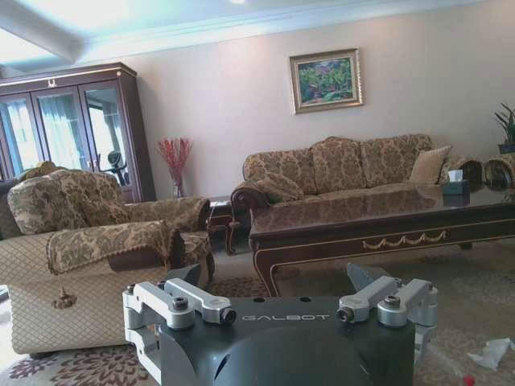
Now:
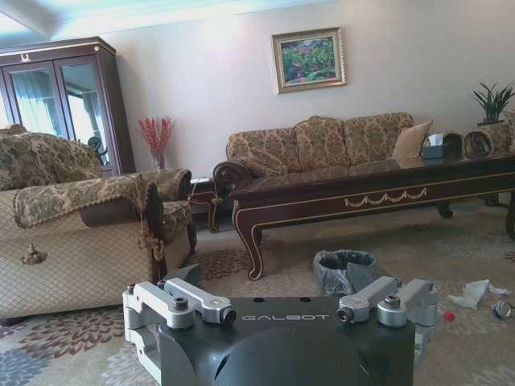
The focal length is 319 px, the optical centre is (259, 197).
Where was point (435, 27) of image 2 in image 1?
[455, 47]
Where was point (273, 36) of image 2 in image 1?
[290, 57]
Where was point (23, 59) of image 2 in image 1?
[50, 84]
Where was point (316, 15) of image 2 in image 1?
[334, 36]
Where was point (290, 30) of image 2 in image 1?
[308, 52]
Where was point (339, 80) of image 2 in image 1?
[357, 100]
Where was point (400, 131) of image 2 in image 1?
[418, 154]
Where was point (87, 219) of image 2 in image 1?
[114, 265]
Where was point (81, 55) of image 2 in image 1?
[104, 79]
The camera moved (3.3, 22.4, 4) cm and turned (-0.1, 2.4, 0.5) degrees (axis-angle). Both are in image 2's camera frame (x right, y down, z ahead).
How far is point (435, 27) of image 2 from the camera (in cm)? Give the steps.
Match in image 1: (455, 47)
Lens distortion: small
With the camera's turn undone = (455, 47) rotated by (0.1, -2.4, -0.5) degrees = (436, 48)
Disparity in y = 48 - 27 = 21 px
Pixels from centre = 48 - 197 = -149 px
Depth = (focal length * move down - pixels from centre * move ahead) / disparity = (319 * 22.4 - (-149) * 4) / 21 = (7145.6 - (-596)) / 21 = 7741.6 / 21 = 368.6 cm
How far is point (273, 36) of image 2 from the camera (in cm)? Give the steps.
Match in image 1: (290, 57)
Lens distortion: small
With the camera's turn undone = (290, 57) rotated by (0.1, -2.4, -0.5) degrees = (275, 57)
Disparity in y = 57 - 36 = 21 px
Pixels from centre = 57 - 197 = -140 px
Depth = (focal length * move down - pixels from centre * move ahead) / disparity = (319 * 22.4 - (-140) * 4) / 21 = (7145.6 - (-560)) / 21 = 7705.6 / 21 = 366.9 cm
